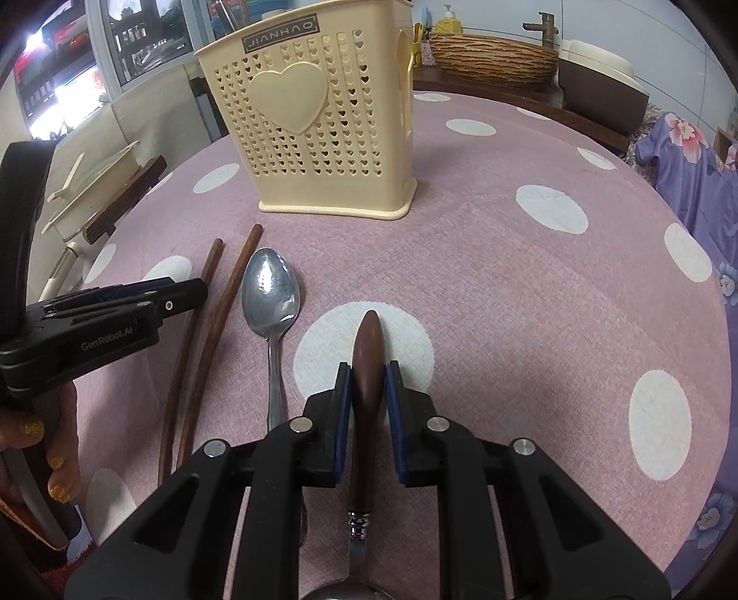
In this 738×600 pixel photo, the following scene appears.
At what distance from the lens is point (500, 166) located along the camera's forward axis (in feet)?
0.784

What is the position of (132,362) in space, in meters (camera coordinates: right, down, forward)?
(-0.173, 0.046, 0.151)

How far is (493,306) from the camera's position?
146 mm

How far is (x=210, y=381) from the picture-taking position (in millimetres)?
138

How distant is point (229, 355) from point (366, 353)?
0.270 ft

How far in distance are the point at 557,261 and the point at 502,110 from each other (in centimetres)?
38.1

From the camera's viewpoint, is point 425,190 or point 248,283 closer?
point 248,283

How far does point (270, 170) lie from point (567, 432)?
0.254m

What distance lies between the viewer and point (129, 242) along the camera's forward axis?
0.850 feet

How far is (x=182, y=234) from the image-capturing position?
0.236m

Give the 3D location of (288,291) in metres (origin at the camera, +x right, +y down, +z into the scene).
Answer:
(-0.044, -0.004, 0.154)

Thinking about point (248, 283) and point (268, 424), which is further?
point (248, 283)

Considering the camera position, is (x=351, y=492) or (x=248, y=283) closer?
(x=351, y=492)

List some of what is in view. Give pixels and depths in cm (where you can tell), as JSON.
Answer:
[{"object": "wicker basket", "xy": [493, 57]}, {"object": "chopsticks", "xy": [223, 311], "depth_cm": 16.6}]

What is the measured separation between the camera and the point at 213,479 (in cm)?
5.0

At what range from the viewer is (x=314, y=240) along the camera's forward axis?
0.197 meters

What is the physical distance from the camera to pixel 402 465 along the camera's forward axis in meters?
0.064

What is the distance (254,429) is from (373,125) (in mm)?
178
